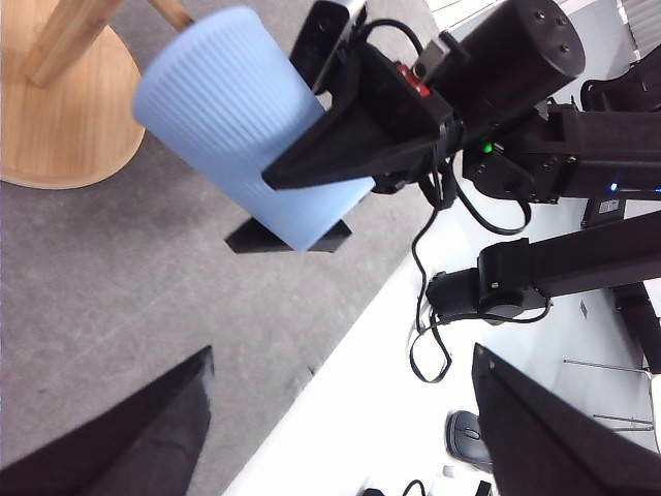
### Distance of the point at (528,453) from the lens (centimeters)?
9.3 cm

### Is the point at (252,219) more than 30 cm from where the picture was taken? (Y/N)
N

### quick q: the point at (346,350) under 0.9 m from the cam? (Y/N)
Y

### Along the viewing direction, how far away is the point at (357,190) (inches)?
8.5 in

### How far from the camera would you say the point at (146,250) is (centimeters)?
35.4 cm

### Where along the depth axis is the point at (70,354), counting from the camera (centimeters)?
30.2 cm

